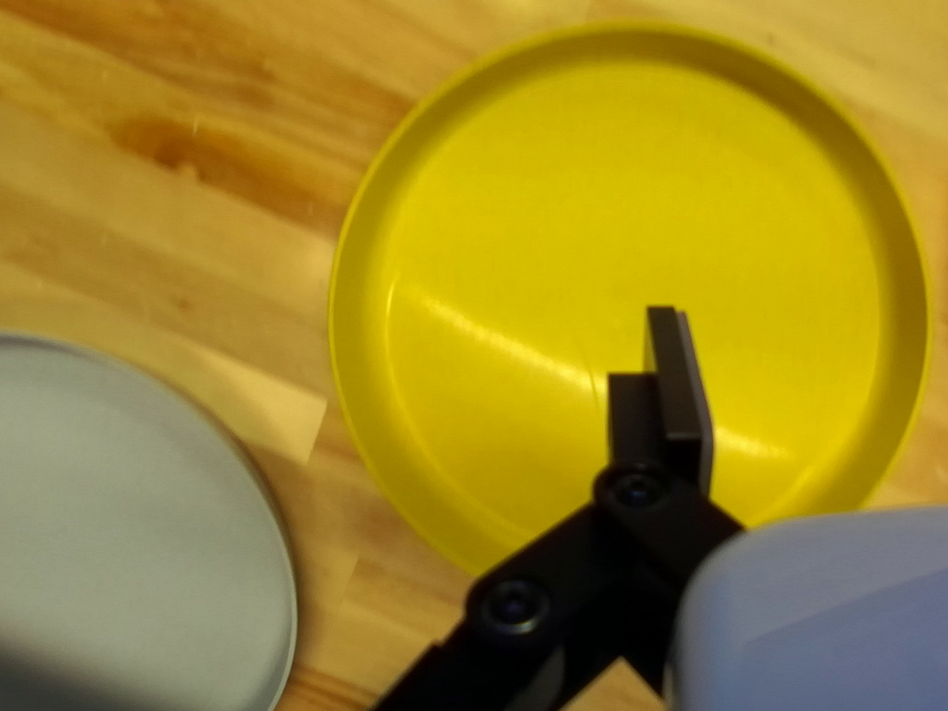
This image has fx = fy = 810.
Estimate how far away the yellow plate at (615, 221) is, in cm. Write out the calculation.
Actual span ≈ 24.2 cm
Opposite edges: (329, 333), (915, 233)
Span in pixels = √((915 − 329)² + (333 − 233)²) = 594 px
Distance = focal length × actual span ÷ span in pixels = 810 × 24.2 ÷ 594 = 33.0 cm
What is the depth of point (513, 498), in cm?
37.6
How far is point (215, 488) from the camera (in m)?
0.386
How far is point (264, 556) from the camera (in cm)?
39.4
